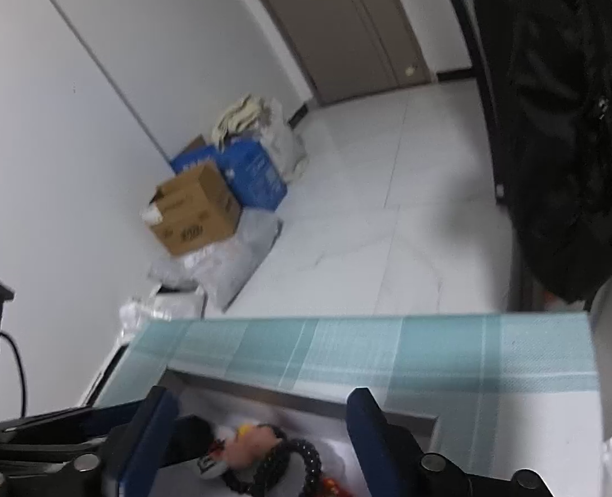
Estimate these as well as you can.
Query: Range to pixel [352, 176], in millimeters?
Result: 1404 mm
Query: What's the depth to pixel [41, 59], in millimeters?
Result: 786 mm
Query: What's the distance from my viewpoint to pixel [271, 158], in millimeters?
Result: 1442 mm
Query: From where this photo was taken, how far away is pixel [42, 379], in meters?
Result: 0.749 m
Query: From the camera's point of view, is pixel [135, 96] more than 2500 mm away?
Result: no
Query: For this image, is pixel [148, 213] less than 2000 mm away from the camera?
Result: yes
